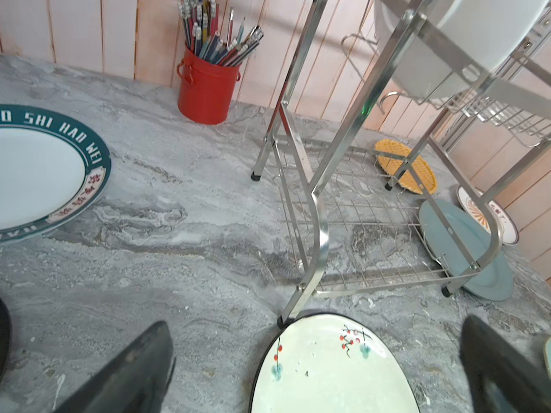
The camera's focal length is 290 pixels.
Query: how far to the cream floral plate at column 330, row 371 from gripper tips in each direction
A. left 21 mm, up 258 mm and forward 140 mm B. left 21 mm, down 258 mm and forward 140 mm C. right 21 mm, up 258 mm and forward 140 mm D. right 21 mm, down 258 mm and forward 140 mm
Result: D.
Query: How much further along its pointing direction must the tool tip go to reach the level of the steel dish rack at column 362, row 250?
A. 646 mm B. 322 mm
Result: B.
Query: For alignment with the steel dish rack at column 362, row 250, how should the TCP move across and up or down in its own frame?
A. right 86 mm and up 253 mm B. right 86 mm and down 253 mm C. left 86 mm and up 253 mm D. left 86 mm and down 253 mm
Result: B.
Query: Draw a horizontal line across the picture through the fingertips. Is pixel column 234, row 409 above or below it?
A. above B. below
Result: B.
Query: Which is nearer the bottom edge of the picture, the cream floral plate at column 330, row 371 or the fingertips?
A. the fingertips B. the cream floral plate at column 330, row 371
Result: B.
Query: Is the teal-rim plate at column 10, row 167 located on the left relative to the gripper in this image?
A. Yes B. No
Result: A.
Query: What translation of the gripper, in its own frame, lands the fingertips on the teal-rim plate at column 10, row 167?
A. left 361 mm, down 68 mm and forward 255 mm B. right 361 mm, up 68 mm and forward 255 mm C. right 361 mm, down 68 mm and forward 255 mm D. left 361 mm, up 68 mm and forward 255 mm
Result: A.
